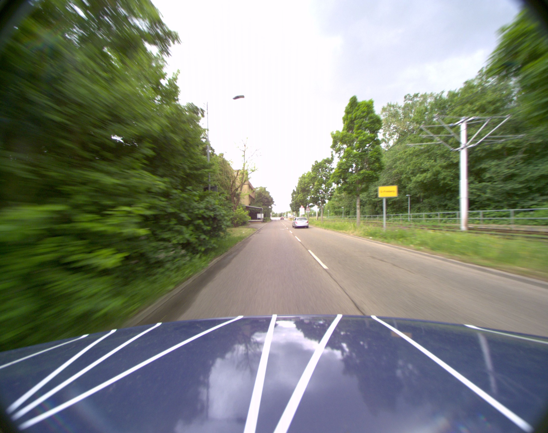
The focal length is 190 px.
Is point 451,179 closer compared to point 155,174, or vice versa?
point 155,174

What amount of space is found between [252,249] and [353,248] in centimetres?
493

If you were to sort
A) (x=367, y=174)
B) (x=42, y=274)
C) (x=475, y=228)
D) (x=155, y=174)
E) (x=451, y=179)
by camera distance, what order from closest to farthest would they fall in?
(x=42, y=274) < (x=155, y=174) < (x=367, y=174) < (x=475, y=228) < (x=451, y=179)

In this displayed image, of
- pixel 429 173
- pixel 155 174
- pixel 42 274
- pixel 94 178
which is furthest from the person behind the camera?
pixel 429 173

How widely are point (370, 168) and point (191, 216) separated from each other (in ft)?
46.8

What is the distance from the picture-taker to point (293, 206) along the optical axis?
213 feet

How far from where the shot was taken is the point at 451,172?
20.2 metres

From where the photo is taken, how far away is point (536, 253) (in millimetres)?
4999

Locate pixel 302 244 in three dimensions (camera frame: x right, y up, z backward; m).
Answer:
(1.58, -1.49, -10.93)

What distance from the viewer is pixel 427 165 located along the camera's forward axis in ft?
69.7

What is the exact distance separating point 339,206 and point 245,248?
58964 millimetres

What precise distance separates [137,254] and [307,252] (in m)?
6.45

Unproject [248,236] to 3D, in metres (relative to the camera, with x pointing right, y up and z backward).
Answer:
(-2.09, -1.40, -15.21)

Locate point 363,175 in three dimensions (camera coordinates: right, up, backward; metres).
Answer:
(6.56, 3.22, -14.30)

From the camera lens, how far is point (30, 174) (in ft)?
8.80

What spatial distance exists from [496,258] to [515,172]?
61.0 feet

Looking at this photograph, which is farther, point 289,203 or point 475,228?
point 289,203

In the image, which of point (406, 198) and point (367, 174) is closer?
point (367, 174)

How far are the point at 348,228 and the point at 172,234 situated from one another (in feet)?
44.4

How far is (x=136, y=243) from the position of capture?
2653 mm

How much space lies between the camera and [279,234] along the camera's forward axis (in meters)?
16.9

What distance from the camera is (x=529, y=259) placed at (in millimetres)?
4885

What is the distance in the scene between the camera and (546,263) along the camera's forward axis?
458 centimetres
